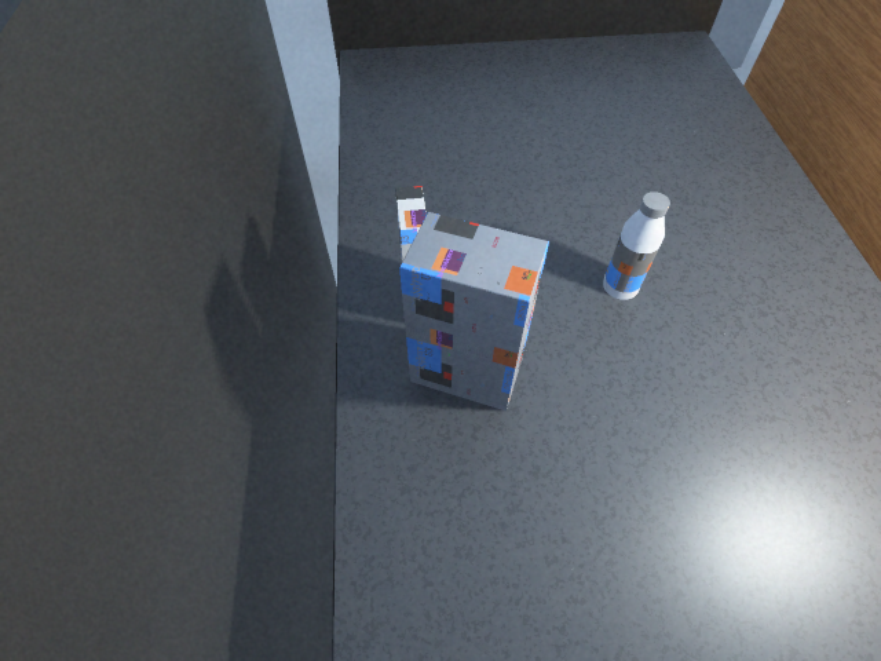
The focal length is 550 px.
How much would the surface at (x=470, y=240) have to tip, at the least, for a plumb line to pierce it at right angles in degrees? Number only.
0
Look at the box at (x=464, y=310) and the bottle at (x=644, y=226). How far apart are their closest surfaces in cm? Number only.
16.2
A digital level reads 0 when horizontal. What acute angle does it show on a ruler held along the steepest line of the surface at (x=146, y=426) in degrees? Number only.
90
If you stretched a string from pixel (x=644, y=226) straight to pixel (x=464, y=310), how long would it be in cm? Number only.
26.9
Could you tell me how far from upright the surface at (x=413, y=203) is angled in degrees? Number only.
90
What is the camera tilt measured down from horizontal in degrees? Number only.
56
